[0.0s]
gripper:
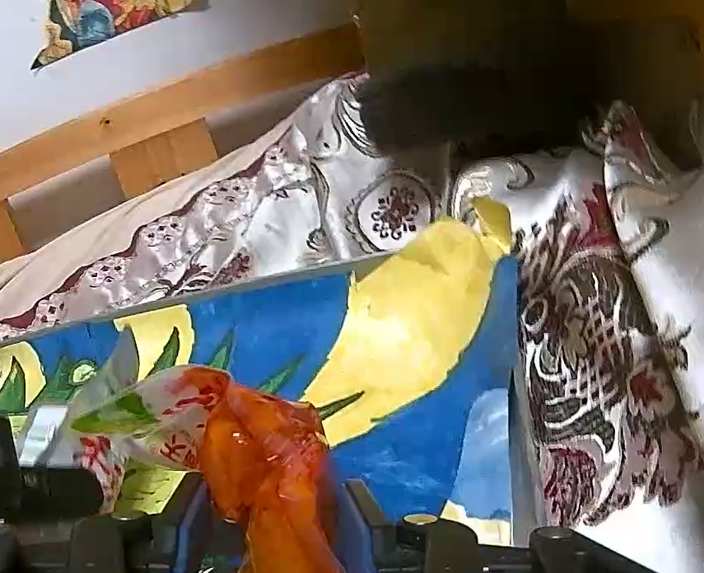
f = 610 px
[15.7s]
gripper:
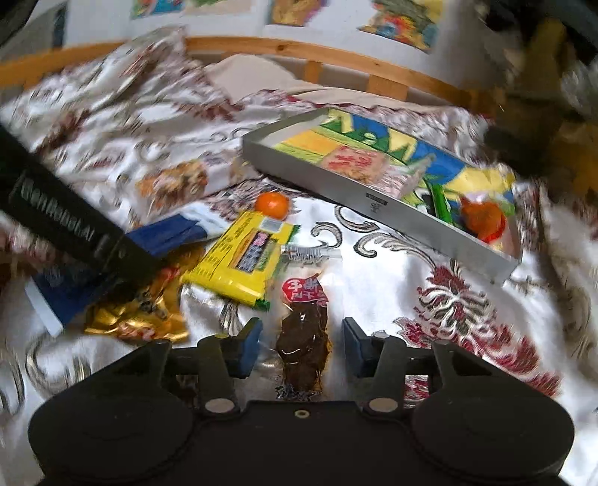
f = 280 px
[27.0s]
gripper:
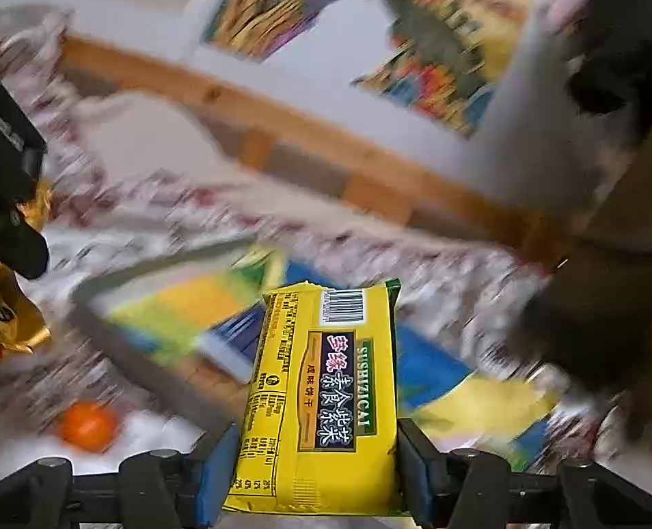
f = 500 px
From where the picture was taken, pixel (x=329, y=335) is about 16.5 cm away.
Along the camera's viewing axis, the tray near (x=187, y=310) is 44.2 cm out.
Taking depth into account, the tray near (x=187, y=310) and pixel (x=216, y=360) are 11.1 cm apart.
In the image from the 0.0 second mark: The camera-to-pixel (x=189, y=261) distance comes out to 51.4 cm.
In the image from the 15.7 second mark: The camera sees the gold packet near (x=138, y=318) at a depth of 14.5 cm.
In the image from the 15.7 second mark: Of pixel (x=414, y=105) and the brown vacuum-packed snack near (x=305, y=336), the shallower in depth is the brown vacuum-packed snack near (x=305, y=336).
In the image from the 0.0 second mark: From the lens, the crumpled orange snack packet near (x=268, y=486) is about 13.4 cm away.
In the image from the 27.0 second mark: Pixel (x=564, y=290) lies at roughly 50.1 cm from the camera.
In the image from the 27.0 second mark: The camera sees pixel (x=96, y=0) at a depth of 84.6 cm.
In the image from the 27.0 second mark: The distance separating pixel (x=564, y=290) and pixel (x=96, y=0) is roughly 96.2 cm.
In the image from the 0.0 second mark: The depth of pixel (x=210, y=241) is 52.3 cm.
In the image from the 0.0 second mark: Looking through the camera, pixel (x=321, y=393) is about 28.7 cm away.
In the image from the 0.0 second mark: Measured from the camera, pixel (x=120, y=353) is 35.8 cm away.
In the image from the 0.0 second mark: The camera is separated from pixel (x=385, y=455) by 23.5 cm.
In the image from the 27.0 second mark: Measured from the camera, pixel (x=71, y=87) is 83.1 cm away.
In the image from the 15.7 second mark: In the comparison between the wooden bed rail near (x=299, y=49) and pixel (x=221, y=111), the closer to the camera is pixel (x=221, y=111).
